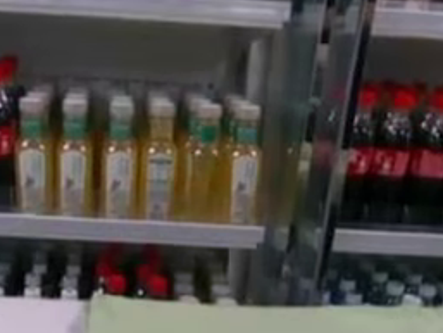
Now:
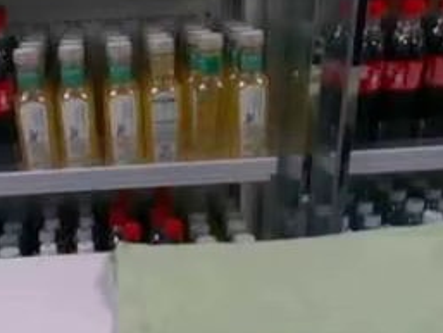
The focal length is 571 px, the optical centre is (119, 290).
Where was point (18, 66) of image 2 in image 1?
[22, 113]
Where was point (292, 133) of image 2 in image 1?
[280, 206]
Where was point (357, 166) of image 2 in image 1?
[341, 244]
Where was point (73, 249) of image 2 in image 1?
[57, 295]
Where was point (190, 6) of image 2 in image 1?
[195, 76]
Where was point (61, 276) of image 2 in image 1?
[37, 320]
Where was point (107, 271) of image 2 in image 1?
[81, 319]
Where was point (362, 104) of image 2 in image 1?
[350, 185]
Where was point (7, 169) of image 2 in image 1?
[1, 211]
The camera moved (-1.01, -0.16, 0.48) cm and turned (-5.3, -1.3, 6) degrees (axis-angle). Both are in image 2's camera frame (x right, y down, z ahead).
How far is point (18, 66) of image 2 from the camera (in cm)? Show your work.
In image 1: (22, 113)
Lens distortion: small
Corrected for the turn = (22, 113) rotated by (5.3, 1.3, -6) degrees = (11, 65)
Shift in x = 11 - 18 = -7 px, too small to triangulate
Depth ≈ 90.5 cm
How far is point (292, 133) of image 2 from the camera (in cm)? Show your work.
In image 1: (280, 206)
Lens distortion: small
Corrected for the turn = (280, 206) rotated by (5.3, 1.3, -6) degrees = (285, 133)
Shift in x = 285 - 292 = -7 px, too small to triangulate
Depth ≈ 88.3 cm
